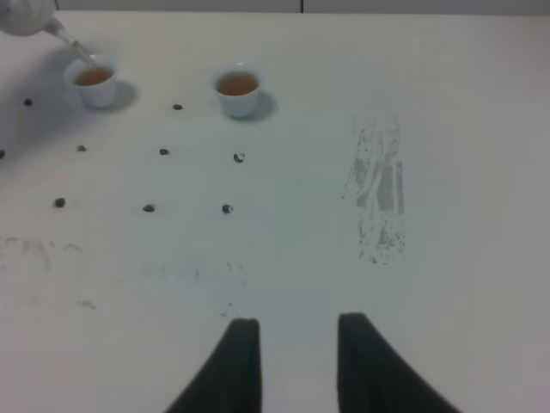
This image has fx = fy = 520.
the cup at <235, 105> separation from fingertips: 0.444 metres.
